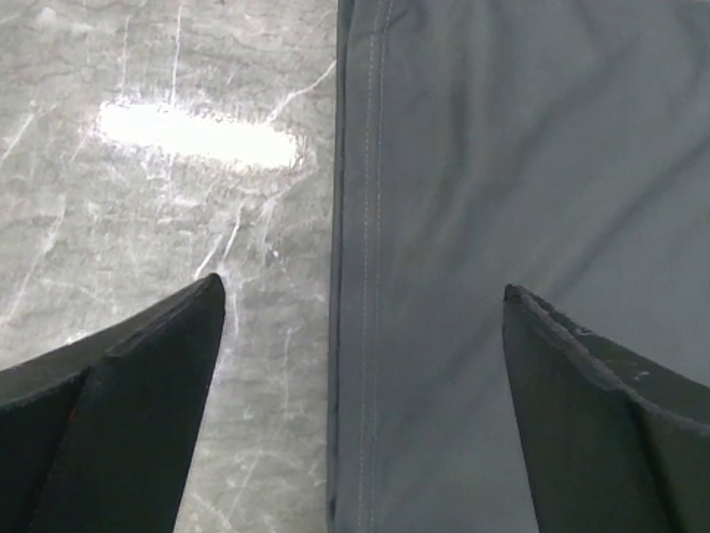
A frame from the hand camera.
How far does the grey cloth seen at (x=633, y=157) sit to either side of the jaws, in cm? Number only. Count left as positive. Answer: -14.1
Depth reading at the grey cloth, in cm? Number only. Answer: 31.6
